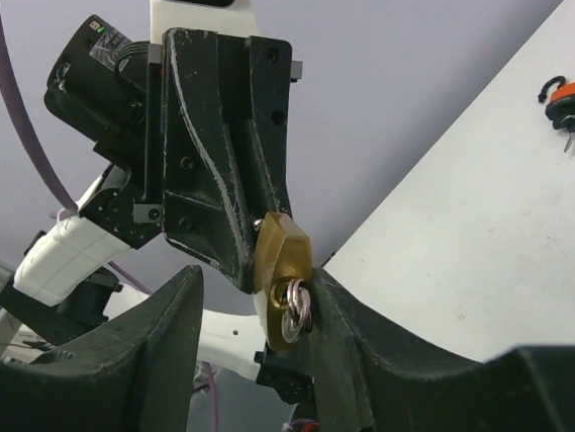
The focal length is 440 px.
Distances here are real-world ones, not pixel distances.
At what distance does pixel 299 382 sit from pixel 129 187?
32.2cm

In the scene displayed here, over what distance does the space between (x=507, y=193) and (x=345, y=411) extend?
578 mm

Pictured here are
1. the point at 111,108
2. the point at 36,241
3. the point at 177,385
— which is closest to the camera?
the point at 177,385

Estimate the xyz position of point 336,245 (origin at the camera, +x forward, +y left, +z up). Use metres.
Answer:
(0.837, -0.090, -0.055)

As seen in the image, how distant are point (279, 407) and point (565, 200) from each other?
1.560 ft

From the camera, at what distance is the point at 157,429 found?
78 millimetres

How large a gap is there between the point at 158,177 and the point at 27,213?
1.789ft

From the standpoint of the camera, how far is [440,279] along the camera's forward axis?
0.58 metres

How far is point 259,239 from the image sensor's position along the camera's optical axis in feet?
0.51

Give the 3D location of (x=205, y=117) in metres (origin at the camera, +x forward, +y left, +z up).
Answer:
(0.187, 0.035, 0.042)

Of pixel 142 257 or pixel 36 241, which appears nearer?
pixel 36 241

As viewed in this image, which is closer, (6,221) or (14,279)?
(14,279)

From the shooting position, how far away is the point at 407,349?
80mm

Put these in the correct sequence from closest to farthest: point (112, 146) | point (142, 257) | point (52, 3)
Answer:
point (112, 146) → point (52, 3) → point (142, 257)

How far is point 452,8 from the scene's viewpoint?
0.72 metres

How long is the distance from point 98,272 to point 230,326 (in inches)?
6.75

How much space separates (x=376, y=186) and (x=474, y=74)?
25.3 centimetres

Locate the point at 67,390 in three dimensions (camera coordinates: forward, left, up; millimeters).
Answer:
(43, 22, -18)

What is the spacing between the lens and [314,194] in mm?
786

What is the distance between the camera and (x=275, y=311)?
0.438 feet

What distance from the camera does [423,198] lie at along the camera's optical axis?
699 millimetres

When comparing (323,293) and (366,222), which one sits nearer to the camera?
(323,293)

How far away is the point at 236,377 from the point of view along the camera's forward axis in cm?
79.5
